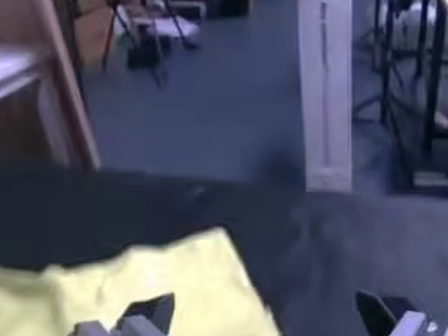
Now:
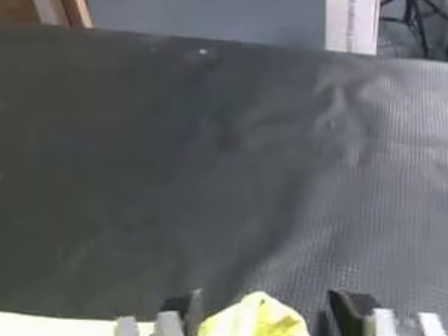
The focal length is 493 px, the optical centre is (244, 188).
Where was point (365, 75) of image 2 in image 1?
[329, 211]
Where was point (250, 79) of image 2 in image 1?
[233, 216]
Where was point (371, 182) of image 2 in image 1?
[330, 308]
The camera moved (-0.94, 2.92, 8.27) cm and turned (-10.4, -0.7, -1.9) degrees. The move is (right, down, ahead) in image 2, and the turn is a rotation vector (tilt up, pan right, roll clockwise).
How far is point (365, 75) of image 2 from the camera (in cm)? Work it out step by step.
Match in image 1: (329, 211)
Lens distortion: small
Without the rotation = (329, 211) rotated by (10.4, 0.7, 1.9) degrees = (337, 124)
Parallax in y = 124 - 75 = 49 px
Pixels from centre = 124 - 188 = -64 px
Depth = (focal length · move down - pixels from centre · move ahead) / parallax = (493 · 2.92 - (-64) · 8.27) / 49 = (1439.56 - (-529.28)) / 49 = 1968.84 / 49 = 40.2 cm
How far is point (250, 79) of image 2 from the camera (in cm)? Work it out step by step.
Match in image 1: (233, 216)
Lens distortion: small
Without the rotation = (233, 216) rotated by (10.4, 0.7, 1.9) degrees = (240, 126)
Parallax in y = 126 - 79 = 47 px
Pixels from centre = 126 - 188 = -62 px
Depth = (focal length · move down - pixels from centre · move ahead) / parallax = (493 · 2.92 - (-62) · 8.27) / 47 = (1439.56 - (-512.74)) / 47 = 1952.3 / 47 = 41.5 cm
